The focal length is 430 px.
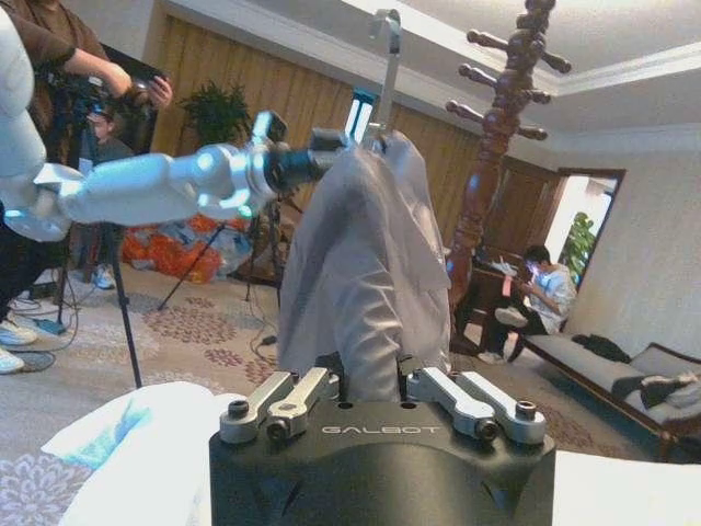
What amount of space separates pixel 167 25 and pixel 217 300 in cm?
304.0

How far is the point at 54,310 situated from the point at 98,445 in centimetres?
202.7

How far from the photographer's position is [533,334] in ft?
12.527

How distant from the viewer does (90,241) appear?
2813 mm

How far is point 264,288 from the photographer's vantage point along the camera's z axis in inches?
158.95

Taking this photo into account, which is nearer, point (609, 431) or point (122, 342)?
point (122, 342)

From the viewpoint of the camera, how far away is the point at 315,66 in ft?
14.891

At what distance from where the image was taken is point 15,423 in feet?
4.780

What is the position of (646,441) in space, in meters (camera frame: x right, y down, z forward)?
(2.198, 1.273, 3.093)

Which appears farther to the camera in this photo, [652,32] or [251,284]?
[251,284]

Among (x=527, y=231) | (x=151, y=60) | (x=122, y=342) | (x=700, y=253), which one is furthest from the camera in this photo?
(x=527, y=231)

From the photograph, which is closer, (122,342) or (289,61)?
(122,342)

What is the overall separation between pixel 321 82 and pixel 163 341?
3.658m

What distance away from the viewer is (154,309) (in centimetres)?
281.3

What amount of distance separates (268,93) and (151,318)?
3107 mm

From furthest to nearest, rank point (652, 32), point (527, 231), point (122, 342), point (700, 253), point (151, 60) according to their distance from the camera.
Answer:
point (527, 231) > point (151, 60) > point (700, 253) > point (652, 32) > point (122, 342)

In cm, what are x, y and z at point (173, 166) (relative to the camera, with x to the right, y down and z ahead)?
(-24.6, -14.4, 61.2)

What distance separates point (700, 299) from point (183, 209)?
4047 millimetres

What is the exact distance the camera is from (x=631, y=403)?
284.8 cm

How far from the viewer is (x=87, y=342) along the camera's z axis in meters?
2.120

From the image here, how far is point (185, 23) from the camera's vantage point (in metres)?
4.409

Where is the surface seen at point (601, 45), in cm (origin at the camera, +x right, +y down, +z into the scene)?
(185.6, -159.9, 306.7)

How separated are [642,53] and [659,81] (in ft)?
0.830
